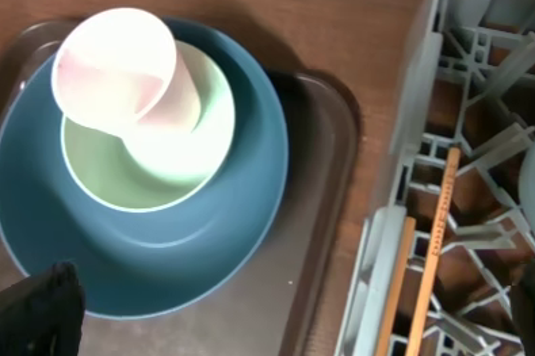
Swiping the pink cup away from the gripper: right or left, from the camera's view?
Left.
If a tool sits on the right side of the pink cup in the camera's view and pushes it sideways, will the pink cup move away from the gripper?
Yes.
